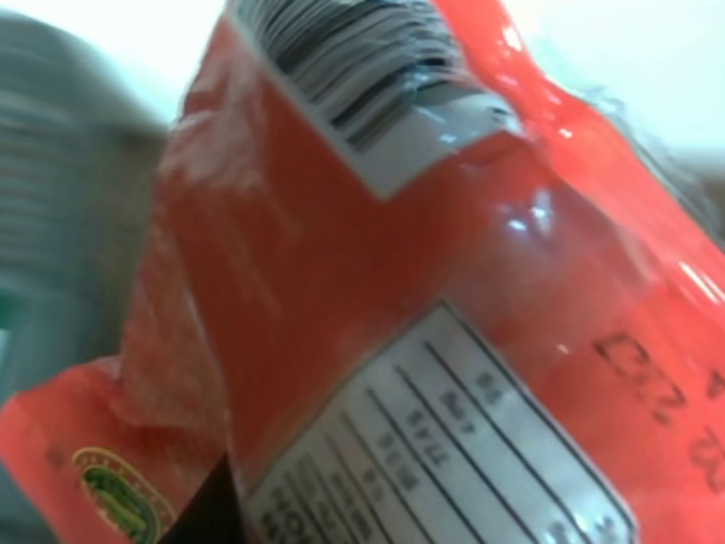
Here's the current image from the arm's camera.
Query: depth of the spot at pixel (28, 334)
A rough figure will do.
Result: About 45 cm from the camera.
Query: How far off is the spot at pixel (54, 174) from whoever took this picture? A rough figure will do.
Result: I'd estimate 54 cm.
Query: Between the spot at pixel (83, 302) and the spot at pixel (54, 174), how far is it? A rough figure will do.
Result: Looks like 15 cm.
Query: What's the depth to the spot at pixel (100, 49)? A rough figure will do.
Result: Around 50 cm.
